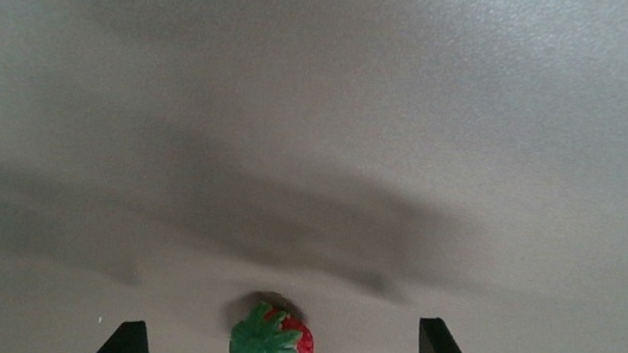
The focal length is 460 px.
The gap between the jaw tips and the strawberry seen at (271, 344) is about 1.1 cm.
